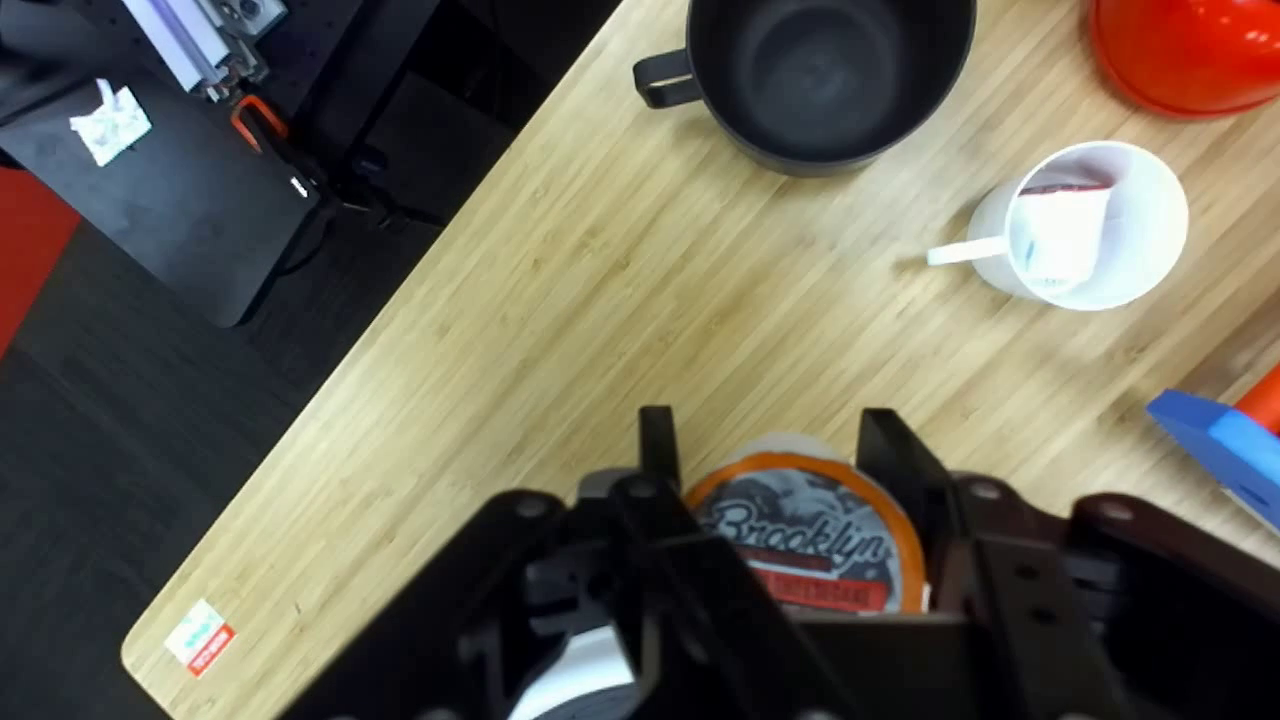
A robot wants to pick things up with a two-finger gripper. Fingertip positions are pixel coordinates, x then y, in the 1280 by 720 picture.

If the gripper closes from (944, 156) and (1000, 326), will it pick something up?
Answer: No

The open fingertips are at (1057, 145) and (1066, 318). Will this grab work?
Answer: Yes

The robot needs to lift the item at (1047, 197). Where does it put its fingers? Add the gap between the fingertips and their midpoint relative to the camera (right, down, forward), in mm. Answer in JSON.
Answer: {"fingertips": [[1015, 155], [1058, 319]], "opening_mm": 89, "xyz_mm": [206, -65, 381]}

